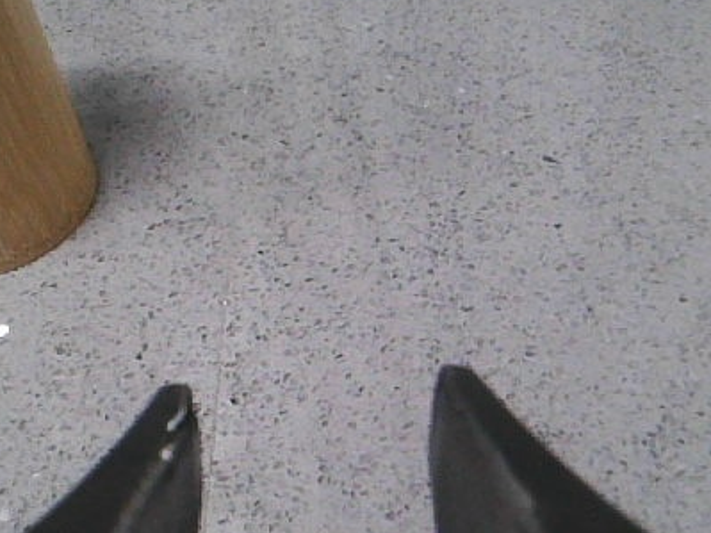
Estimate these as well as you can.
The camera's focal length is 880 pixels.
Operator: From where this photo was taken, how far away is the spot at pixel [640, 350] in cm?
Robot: approx. 28.6 centimeters
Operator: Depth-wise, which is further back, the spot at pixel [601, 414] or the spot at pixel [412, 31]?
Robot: the spot at pixel [412, 31]
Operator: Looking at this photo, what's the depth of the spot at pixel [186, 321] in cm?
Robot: approx. 30.1 centimeters
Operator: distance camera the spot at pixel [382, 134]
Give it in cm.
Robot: approx. 35.3 centimeters
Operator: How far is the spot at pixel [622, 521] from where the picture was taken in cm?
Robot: approx. 8.1 centimeters
